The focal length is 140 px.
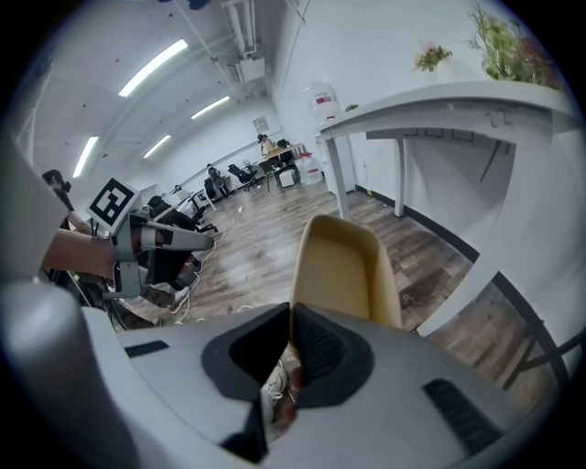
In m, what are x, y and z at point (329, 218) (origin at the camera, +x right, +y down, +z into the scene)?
(0.038, -0.020, 0.154)

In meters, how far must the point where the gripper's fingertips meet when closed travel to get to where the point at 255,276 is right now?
1.025

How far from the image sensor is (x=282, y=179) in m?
2.757

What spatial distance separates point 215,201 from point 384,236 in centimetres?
601.1

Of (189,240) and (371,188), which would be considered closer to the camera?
(189,240)

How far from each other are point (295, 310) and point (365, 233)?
0.127m

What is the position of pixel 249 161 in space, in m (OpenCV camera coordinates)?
(-1.764, -2.828, 4.714)

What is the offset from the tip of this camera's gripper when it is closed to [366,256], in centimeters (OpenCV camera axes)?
(10.3, -2.5, 6.9)

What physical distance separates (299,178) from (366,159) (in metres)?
2.140

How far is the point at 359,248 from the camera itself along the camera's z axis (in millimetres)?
177

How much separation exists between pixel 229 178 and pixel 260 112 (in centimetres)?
273.8

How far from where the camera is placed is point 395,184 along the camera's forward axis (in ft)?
3.169

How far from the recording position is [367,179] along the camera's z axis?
1318 mm

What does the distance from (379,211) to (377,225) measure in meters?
0.230

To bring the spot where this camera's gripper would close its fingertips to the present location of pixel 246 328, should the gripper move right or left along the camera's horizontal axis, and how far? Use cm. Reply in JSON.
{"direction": "left", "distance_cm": 2.0}

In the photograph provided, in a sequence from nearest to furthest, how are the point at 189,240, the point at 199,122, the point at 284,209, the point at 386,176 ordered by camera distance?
the point at 189,240 → the point at 386,176 → the point at 284,209 → the point at 199,122

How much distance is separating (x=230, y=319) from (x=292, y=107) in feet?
11.967

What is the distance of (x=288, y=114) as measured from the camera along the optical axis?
110.68 inches

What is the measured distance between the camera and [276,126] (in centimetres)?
426.6

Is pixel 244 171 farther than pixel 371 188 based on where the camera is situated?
Yes

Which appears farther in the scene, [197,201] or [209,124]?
[209,124]

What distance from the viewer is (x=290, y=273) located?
3.102 feet

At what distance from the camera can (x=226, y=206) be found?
3635 millimetres

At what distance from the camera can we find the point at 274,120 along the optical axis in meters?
4.113

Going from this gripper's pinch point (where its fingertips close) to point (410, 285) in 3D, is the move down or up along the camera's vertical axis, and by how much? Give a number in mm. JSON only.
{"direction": "down", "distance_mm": 201}

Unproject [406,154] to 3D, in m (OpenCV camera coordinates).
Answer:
(0.754, -0.561, 0.713)

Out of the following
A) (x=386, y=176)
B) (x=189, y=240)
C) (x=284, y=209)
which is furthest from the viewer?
(x=284, y=209)
